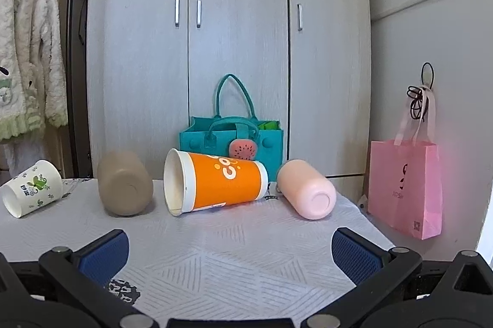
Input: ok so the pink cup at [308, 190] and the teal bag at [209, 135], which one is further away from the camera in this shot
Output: The more distant is the teal bag.
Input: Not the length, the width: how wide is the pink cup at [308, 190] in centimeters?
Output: Just about 5.8 cm.
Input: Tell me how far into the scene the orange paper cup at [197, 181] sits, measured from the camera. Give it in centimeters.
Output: Depth: 40.1 cm.
